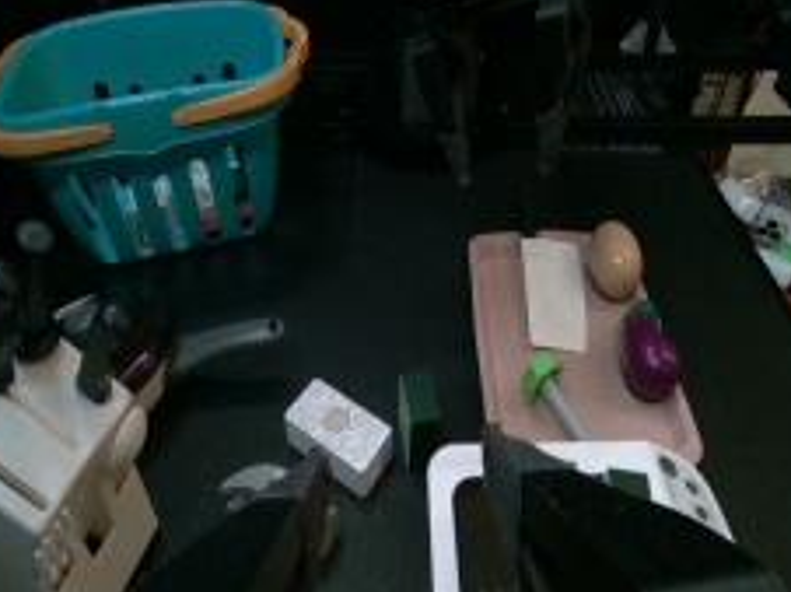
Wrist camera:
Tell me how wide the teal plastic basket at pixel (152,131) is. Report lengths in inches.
8.1 inches
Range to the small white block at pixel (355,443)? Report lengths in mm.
356 millimetres
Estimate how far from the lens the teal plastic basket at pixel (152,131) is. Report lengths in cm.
42.9 centimetres
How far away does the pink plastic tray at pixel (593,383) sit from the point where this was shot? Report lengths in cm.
40.7 centimetres
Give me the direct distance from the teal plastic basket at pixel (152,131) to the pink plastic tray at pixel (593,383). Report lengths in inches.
14.6 inches
